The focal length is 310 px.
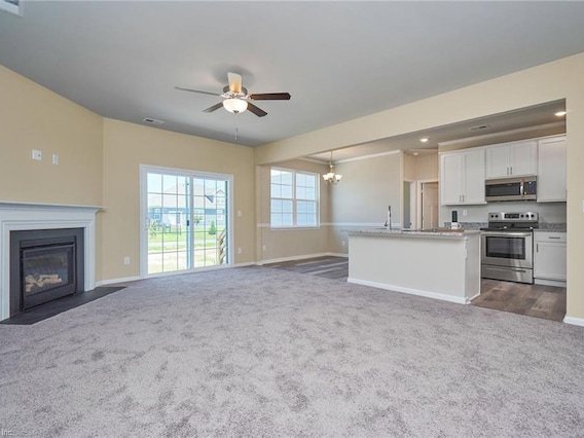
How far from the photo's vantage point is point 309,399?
1.83m

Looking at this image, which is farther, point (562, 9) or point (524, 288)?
point (524, 288)

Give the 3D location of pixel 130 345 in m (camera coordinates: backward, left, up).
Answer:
(-2.66, 1.36, -1.07)

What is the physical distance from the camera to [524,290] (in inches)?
175

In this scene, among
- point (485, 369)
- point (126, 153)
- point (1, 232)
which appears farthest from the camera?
point (126, 153)

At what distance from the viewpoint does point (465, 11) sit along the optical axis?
2.36 metres

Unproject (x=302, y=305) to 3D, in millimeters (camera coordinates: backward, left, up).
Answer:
(-3746, -138, -1060)

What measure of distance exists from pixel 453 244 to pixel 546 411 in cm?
243

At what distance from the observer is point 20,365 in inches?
92.7

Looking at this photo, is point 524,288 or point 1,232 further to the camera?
point 524,288

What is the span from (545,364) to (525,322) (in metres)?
1.03

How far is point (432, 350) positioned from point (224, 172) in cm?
537

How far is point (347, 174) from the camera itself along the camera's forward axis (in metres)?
8.54

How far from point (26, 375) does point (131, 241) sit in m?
3.46

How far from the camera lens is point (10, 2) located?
2434mm

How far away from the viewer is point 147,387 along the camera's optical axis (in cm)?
201

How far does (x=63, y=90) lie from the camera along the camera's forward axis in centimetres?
409

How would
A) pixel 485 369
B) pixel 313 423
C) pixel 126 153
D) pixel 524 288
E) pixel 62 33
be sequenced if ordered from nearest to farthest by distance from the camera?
pixel 313 423
pixel 485 369
pixel 62 33
pixel 524 288
pixel 126 153

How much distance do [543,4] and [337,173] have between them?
259 inches

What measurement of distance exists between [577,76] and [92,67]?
16.5 feet

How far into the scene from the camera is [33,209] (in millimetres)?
3818

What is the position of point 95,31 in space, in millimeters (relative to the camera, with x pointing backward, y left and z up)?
(-2750, 1701, 1627)
